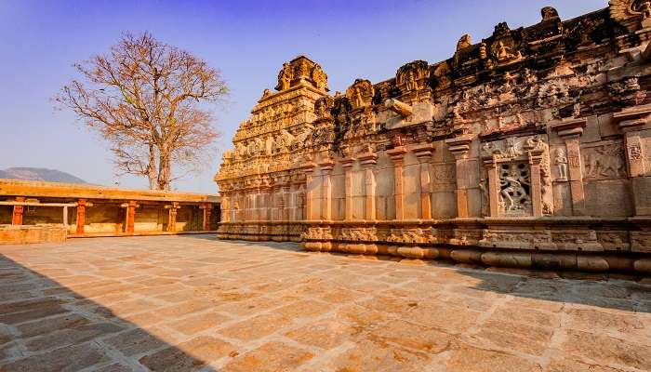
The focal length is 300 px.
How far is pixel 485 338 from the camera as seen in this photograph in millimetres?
2707

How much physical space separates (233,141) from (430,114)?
20.3 metres

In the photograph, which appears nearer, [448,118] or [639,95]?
[639,95]

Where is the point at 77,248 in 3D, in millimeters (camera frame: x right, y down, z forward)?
(-9403, 2382, 11266)

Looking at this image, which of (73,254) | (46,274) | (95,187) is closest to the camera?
(46,274)

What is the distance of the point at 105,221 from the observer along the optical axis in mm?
21344

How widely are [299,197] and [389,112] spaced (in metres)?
7.12

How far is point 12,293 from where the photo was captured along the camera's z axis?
4.46 m

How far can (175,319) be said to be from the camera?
10.8 ft

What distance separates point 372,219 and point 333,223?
1327mm

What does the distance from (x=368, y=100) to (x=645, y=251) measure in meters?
6.84

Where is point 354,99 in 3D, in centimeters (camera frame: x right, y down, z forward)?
(92, -273, 932)

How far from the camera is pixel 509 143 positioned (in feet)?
20.1

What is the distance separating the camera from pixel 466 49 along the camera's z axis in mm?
7371

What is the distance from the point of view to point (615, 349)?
2.46 metres

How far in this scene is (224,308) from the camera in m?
3.69

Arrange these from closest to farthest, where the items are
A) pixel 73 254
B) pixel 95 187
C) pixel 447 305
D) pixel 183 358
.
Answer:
pixel 183 358, pixel 447 305, pixel 73 254, pixel 95 187

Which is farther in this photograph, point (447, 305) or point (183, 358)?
point (447, 305)

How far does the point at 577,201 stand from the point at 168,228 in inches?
954

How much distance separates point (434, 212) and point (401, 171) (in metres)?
1.35

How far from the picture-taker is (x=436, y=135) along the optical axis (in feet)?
24.1

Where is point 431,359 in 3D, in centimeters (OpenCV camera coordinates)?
(85, 138, 236)

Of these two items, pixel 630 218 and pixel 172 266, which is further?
pixel 172 266
